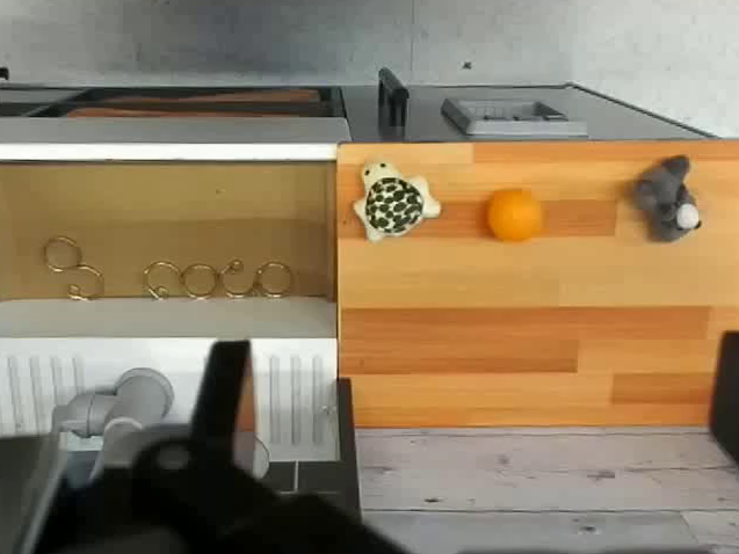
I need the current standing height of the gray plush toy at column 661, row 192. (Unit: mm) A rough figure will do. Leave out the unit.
39
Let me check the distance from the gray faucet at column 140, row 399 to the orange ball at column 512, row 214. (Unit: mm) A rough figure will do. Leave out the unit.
341
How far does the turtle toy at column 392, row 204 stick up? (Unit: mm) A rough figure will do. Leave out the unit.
16
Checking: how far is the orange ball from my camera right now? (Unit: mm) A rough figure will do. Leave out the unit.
661
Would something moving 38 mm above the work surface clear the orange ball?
Yep.
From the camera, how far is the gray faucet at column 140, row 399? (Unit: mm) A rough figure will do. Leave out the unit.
713
